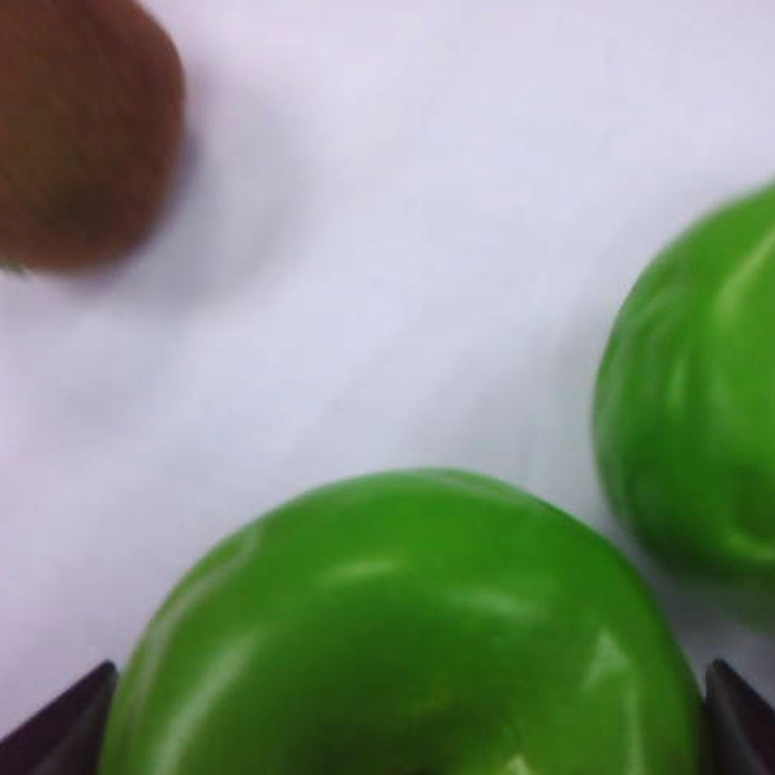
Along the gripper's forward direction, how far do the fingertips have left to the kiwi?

100 mm

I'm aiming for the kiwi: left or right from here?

Left

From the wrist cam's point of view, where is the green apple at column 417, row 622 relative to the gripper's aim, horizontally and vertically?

2 mm to the right; 15 mm up

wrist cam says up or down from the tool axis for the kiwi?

Up

